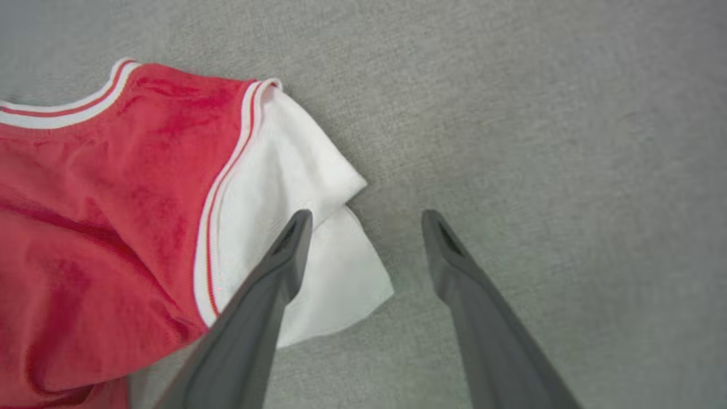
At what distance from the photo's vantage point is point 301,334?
0.424 feet

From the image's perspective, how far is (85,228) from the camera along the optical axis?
152 mm

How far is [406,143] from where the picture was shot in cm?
13.7

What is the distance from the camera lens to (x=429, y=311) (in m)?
0.13

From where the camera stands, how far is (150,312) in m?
0.14

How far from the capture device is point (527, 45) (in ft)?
0.44

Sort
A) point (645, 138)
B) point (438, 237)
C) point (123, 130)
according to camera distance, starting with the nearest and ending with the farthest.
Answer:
point (438, 237)
point (645, 138)
point (123, 130)

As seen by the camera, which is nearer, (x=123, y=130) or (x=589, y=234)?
(x=589, y=234)

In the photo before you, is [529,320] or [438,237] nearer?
[438,237]

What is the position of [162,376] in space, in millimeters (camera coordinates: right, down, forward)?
(-118, 104, 157)

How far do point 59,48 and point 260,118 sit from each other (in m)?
0.19

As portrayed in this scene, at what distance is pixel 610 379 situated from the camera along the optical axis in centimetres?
12.0

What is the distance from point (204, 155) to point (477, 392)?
0.491 ft

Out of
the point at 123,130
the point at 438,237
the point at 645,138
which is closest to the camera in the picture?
the point at 438,237

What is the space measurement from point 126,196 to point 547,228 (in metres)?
0.21

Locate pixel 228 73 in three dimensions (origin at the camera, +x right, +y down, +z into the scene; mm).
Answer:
(-75, -72, 153)

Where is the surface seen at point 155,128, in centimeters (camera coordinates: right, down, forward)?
(-11.1, -3.9, 14.5)

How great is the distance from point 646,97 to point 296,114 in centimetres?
16.7

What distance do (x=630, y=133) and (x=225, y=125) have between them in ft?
0.65

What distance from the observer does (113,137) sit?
15.0 cm

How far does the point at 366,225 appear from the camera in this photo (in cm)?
13.8

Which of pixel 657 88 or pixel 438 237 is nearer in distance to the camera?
pixel 438 237

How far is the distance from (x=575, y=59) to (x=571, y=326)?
126 mm
